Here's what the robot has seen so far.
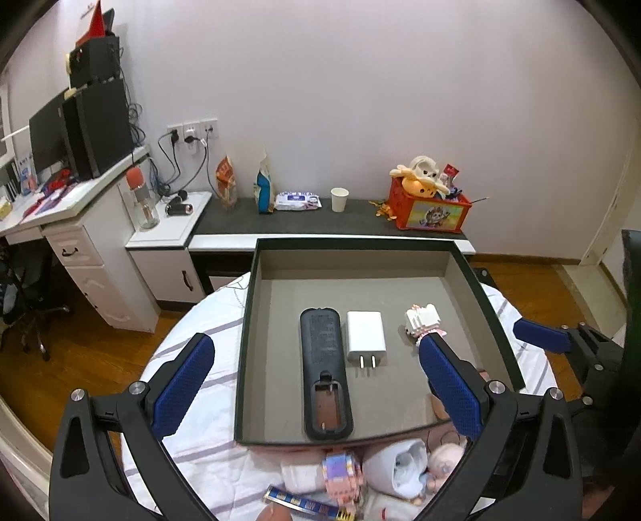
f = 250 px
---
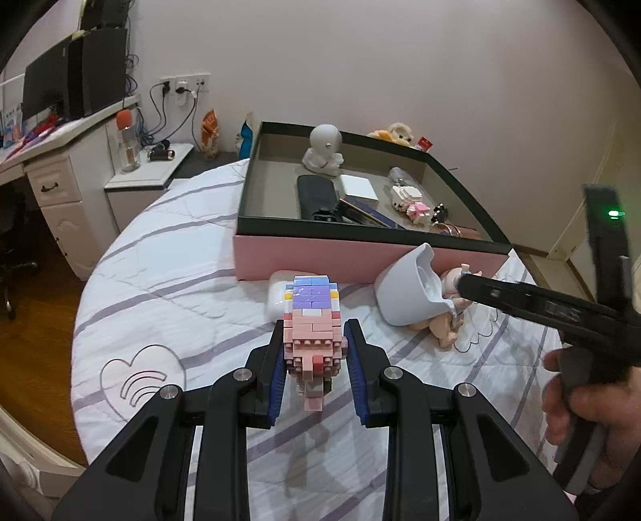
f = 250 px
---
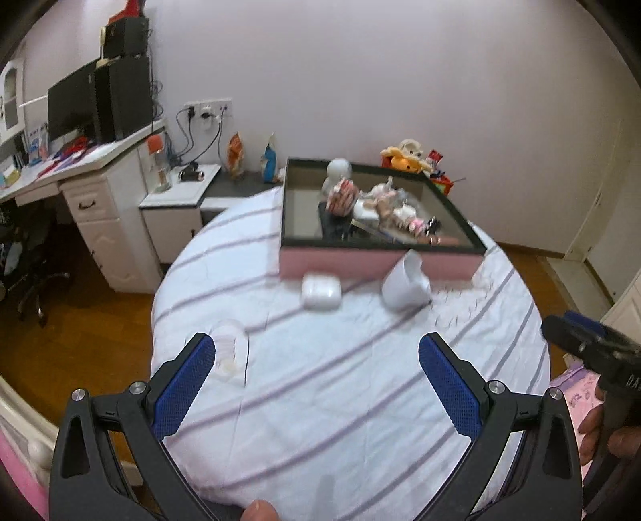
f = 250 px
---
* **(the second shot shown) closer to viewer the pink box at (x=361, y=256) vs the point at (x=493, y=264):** pink box at (x=361, y=256)
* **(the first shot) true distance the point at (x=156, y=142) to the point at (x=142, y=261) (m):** 0.553
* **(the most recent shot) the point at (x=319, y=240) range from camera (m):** 0.256
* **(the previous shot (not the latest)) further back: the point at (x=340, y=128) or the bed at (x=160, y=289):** point at (x=340, y=128)
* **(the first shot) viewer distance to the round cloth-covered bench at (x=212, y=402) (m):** 0.207
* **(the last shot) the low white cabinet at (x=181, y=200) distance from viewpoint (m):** 0.892
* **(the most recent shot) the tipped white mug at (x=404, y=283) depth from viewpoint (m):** 0.249
